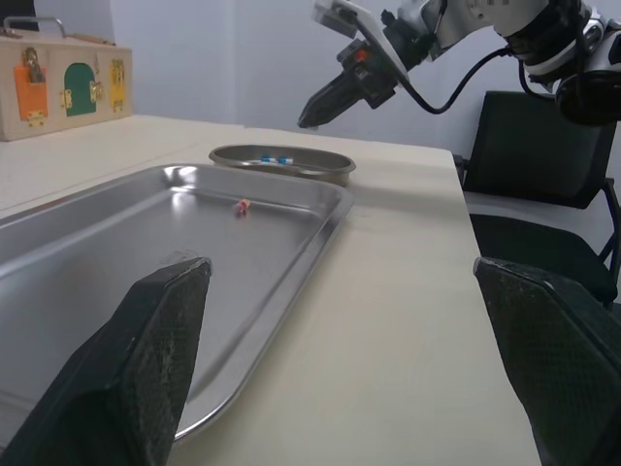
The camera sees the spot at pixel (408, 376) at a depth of 0.172 meters.
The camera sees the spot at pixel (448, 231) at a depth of 0.342 meters.
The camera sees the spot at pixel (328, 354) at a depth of 0.181 meters.
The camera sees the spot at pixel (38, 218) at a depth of 0.265 meters.
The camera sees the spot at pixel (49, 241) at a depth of 0.269 meters.
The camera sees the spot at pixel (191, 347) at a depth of 0.084 meters.
